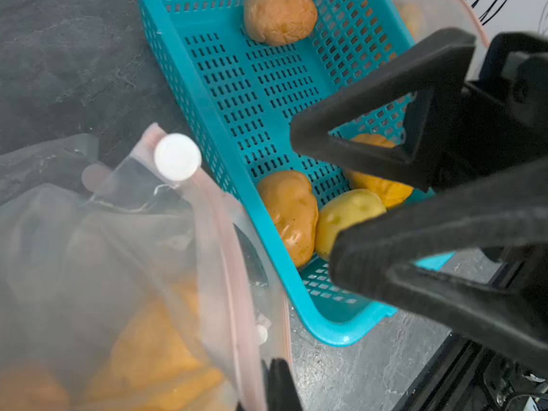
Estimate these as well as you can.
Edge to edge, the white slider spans 1.7 cm.
